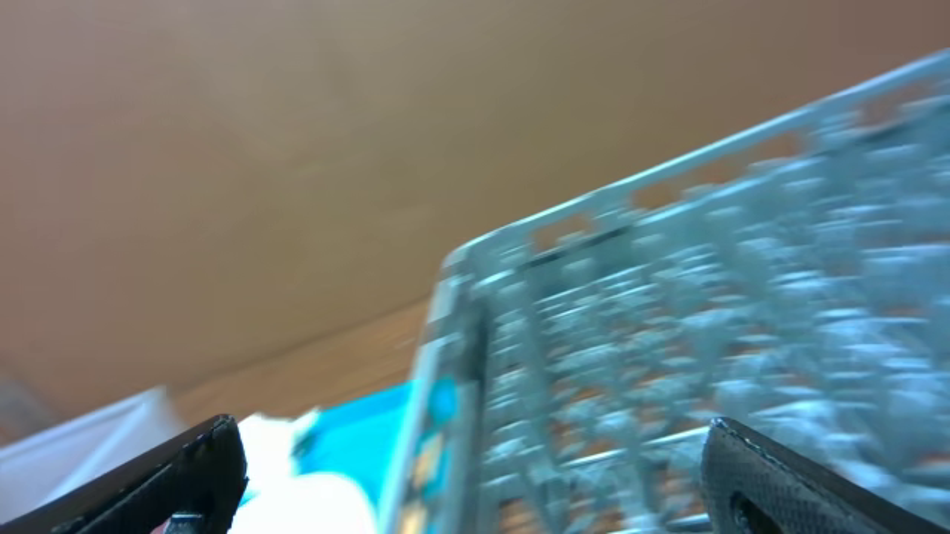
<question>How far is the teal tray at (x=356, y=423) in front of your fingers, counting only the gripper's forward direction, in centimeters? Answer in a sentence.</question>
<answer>Along the gripper's pointing direction, the teal tray at (x=356, y=423) lies ahead of the fingertips by 28.7 centimeters.</answer>
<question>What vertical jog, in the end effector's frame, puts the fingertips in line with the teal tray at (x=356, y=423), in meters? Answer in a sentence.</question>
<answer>The up/down move of the end effector in its own frame that lines it up with the teal tray at (x=356, y=423) is 0.262 meters down.</answer>
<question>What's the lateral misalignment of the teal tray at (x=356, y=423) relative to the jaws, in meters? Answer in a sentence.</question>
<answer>The side offset from the fingertips to the teal tray at (x=356, y=423) works out to 0.112 meters left.</answer>
